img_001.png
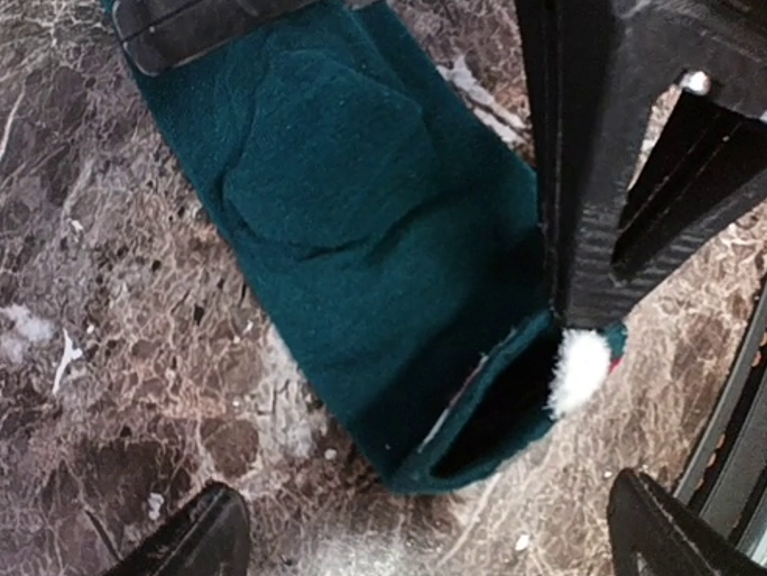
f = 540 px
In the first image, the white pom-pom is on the right.
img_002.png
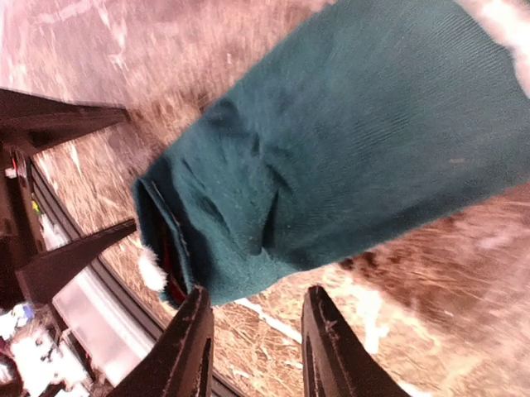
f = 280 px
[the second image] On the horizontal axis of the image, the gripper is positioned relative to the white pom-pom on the right.
